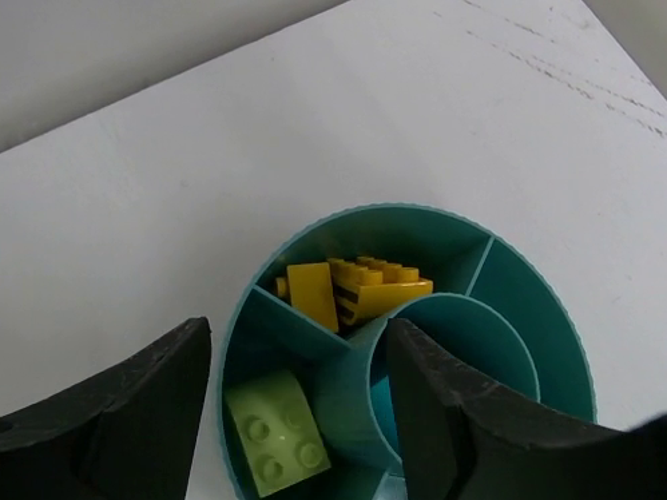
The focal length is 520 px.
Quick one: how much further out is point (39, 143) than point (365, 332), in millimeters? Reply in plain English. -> Roughly 89 millimeters farther from the camera.
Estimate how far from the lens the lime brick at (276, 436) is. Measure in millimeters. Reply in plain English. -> Roughly 202 millimeters from the viewpoint.
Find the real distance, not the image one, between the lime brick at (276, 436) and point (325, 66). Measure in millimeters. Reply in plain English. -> The distance is about 238 millimeters.
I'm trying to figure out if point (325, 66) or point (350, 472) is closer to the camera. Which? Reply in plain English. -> Point (350, 472), by the look of it.
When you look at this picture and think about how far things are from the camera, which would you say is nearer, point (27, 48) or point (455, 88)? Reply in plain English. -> That would be point (27, 48).
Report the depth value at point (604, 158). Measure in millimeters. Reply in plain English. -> 384 millimeters, roughly.
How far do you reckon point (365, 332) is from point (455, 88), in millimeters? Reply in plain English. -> Approximately 240 millimeters.
